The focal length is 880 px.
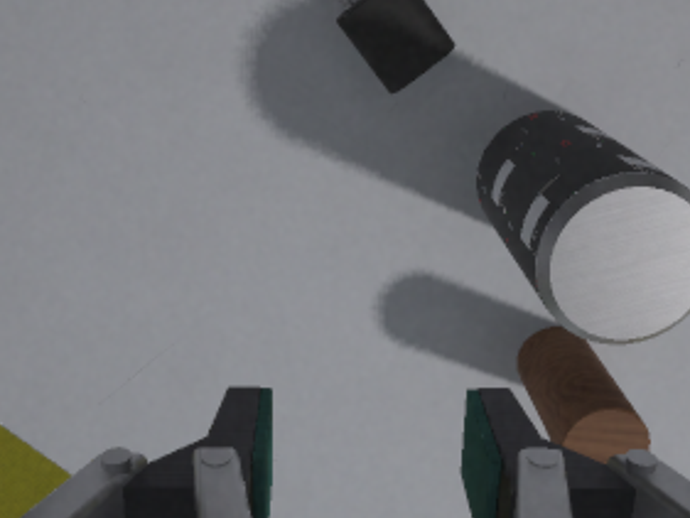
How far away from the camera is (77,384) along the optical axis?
0.46 meters

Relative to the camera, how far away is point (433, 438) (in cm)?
47.8

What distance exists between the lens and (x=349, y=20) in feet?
1.25

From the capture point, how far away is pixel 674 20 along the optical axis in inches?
16.00

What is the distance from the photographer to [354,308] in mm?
449

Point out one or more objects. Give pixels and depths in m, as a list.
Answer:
- cylinder [578, 396]: 0.394 m
- plug [394, 28]: 0.383 m
- can [597, 227]: 0.310 m

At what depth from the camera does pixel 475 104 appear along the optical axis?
1.364 ft
